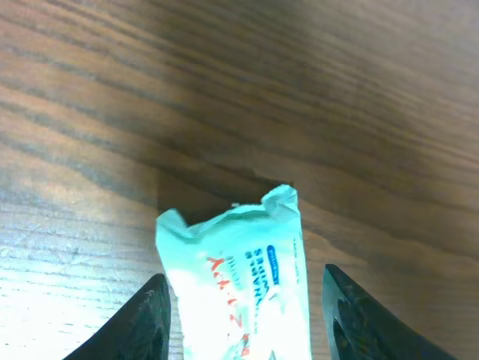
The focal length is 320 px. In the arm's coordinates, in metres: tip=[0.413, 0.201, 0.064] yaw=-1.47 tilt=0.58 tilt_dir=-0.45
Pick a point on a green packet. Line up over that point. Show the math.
Green packet: pixel (234, 260)
Spot straight below the gripper: (204, 268)
Error right in the image ≈ 0.012 m
Error up in the image ≈ 0.003 m
Image right, in the arm's axes = (cos(yaw), sin(yaw)) = (cos(-1.47), sin(-1.47)) = (0.101, -0.995)
Image up, in the arm's axes = (-sin(yaw), cos(yaw)) = (0.995, 0.101)
Move = error right · image right + error up · image up = 0.012 · (0.101, -0.995) + 0.003 · (0.995, 0.101) = (0.004, -0.012) m
Goal = tip + move = (0.413, 0.201) + (0.004, -0.012) = (0.417, 0.189) m
Distance to move = √(0.004² + (-0.012)²) = 0.013 m
Lined up before the move (within 0.02 m)? 0.013 < 0.02, so yes
